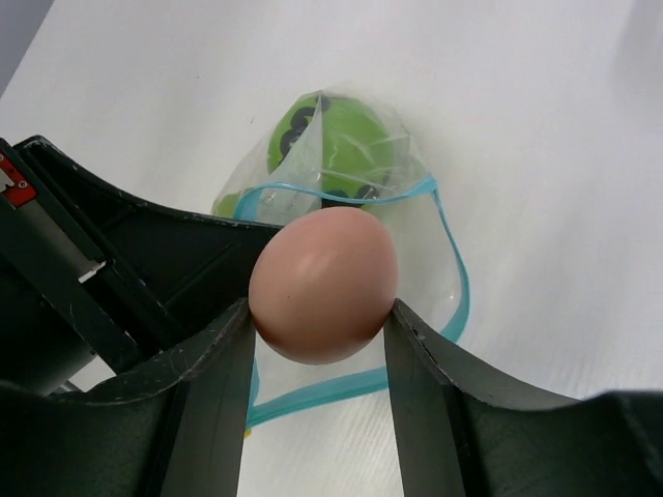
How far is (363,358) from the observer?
10.98 inches

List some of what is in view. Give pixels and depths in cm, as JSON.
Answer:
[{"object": "peach toy egg", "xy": [323, 274], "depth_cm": 11.6}]

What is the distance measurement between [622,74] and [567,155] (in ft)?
0.23

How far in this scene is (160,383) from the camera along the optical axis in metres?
0.07

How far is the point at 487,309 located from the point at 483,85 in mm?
166

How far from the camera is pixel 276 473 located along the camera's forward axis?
278 millimetres

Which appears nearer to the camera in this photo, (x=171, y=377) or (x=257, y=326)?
(x=171, y=377)

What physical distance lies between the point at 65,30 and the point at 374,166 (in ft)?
1.52

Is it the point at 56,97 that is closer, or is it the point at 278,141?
the point at 278,141

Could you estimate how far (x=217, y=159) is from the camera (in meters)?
0.36

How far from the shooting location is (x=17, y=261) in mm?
124

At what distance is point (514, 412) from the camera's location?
0.150ft

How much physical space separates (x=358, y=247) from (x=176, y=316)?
0.287ft

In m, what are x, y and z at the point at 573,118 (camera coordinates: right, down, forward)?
(0.166, -0.091, 0.275)

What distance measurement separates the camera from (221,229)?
18.3cm

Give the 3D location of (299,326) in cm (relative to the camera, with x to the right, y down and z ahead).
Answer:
(-0.9, 2.2, 11.8)

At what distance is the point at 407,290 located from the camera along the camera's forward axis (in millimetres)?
281

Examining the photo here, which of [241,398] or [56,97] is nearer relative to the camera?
[241,398]
